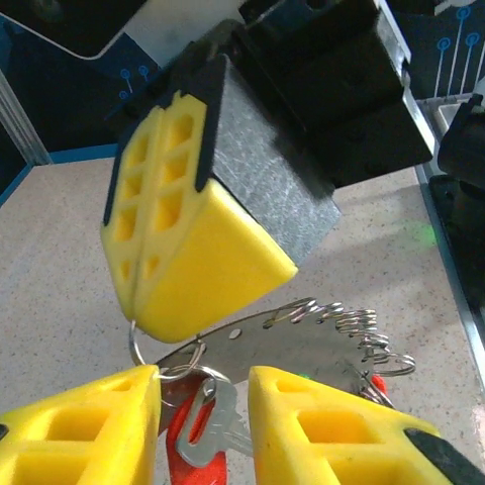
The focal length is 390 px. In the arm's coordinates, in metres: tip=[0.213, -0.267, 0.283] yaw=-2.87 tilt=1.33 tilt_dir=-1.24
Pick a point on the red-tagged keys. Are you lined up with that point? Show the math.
Red-tagged keys: at (200, 443)
Spot straight below the gripper: (232, 446)
Gap right in the image: about -0.009 m
Gap up in the image: about 0.000 m
Image right, in the arm's axes = (cos(yaw), sin(yaw)) = (cos(-2.87), sin(-2.87)) = (-0.963, -0.268)
Image up, in the arm's axes = (-sin(yaw), cos(yaw)) = (0.268, -0.963)
Move = gap right * image right + gap up * image up = -0.009 * (-0.963, -0.268) + 0.000 * (0.268, -0.963) = (0.009, 0.002) m
Goal = tip + move = (0.213, -0.267) + (0.009, 0.002) = (0.222, -0.265) m
Distance to move = sqrt(0.009^2 + 0.002^2) = 0.009 m
Lined up (within 0.02 m)? 0.009 < 0.02, so yes
